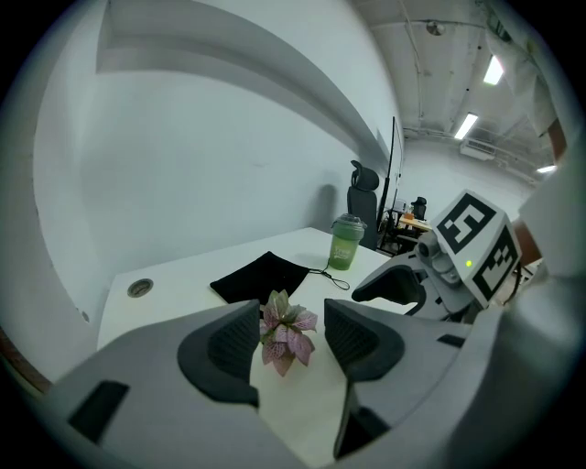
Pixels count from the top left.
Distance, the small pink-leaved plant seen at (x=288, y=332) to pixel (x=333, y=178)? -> Approximately 99.6 cm.
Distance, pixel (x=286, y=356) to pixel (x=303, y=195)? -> Approximately 73.4 cm.
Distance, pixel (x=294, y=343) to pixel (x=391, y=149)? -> Approximately 141.7 cm.
